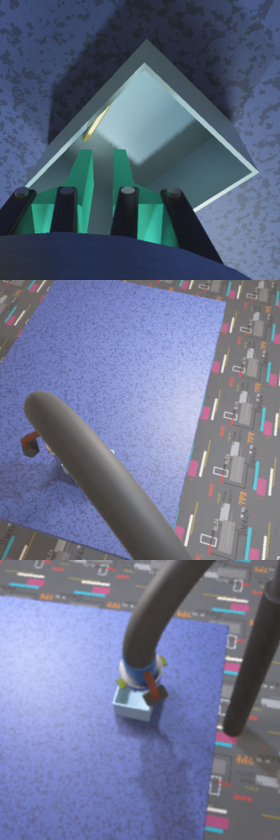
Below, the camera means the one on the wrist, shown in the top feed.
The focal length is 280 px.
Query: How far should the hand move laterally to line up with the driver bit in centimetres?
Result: 0.8 cm left
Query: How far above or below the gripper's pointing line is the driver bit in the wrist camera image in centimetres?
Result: 0.4 cm up
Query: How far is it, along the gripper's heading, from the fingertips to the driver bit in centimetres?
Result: about 5.6 cm
